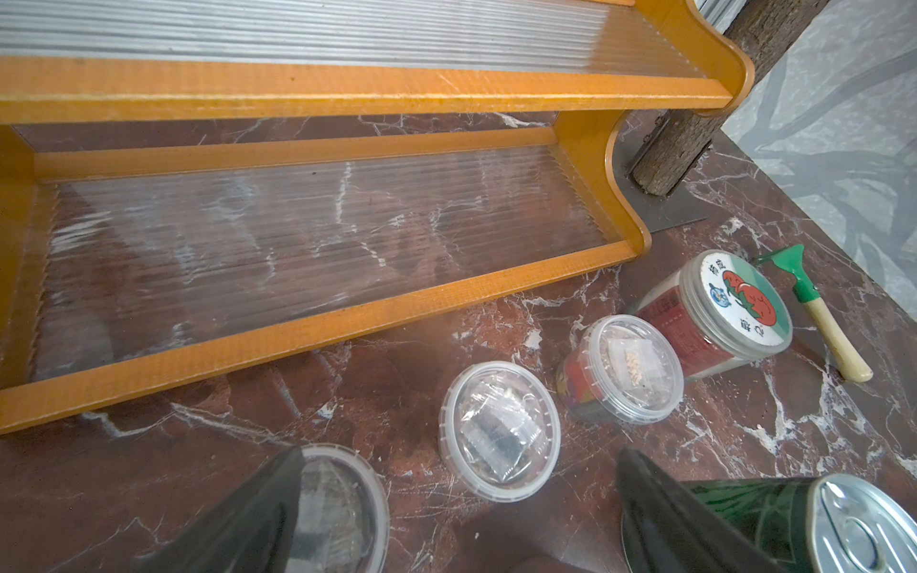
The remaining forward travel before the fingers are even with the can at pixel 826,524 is 18mm.
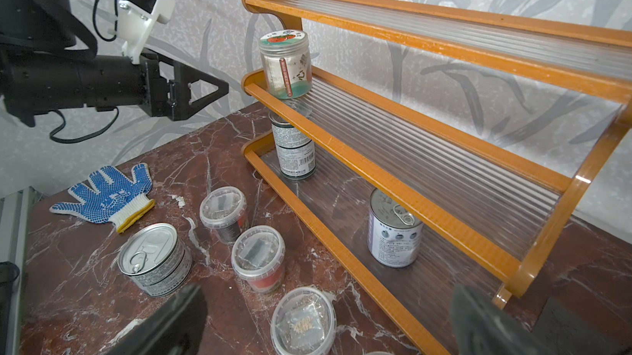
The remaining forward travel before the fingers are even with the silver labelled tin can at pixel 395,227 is 180mm.
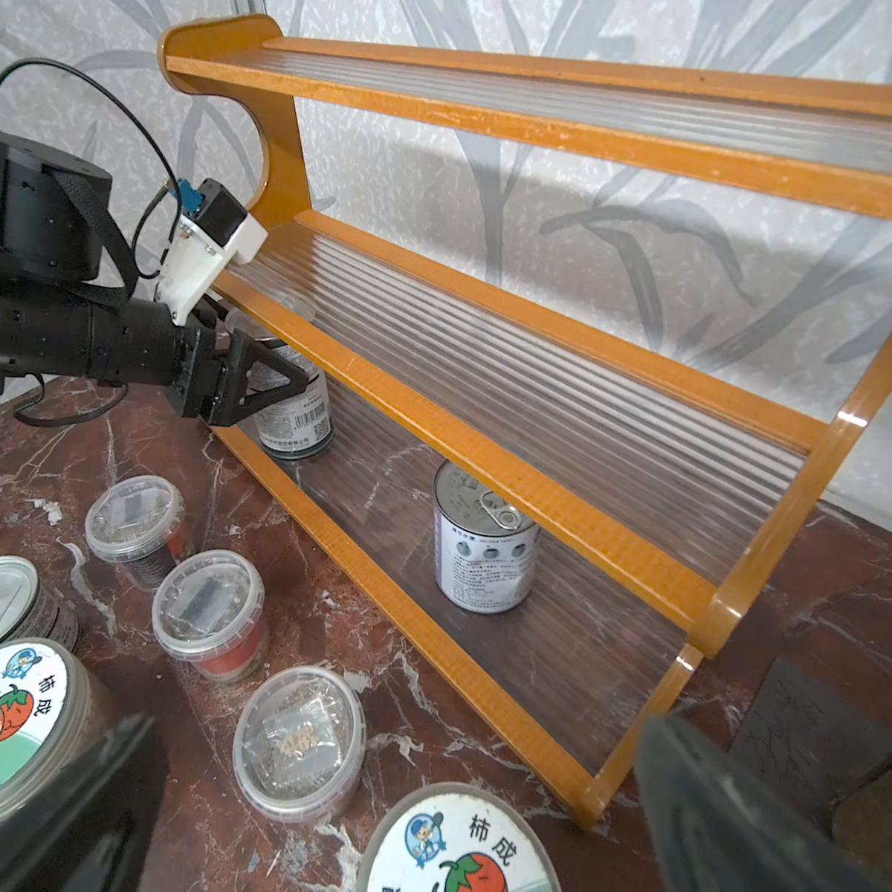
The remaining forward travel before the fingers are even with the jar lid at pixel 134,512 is 263mm.
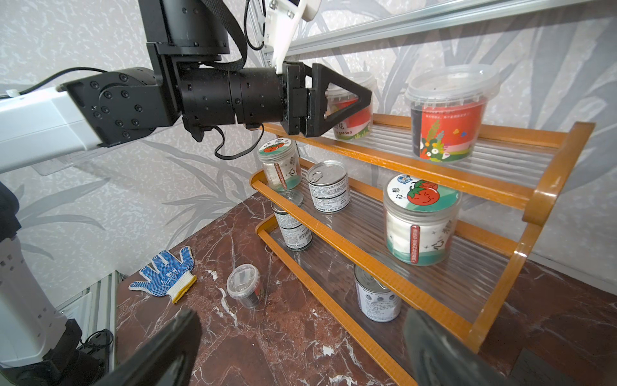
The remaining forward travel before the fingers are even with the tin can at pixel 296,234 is 349mm.
